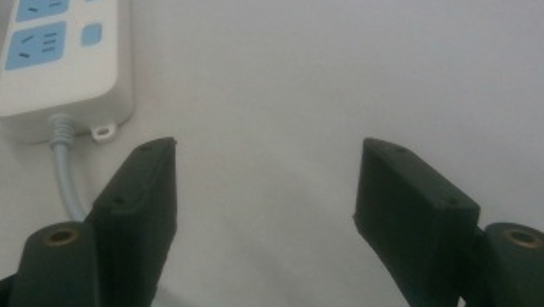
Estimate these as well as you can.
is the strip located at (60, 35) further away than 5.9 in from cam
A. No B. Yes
B. Yes
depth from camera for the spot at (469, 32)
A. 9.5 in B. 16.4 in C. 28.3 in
A. 9.5 in
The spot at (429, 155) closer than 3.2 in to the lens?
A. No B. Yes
A. No
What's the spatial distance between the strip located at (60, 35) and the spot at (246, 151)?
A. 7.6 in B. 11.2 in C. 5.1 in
C. 5.1 in
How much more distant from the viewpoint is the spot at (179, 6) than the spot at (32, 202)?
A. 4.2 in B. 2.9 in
B. 2.9 in
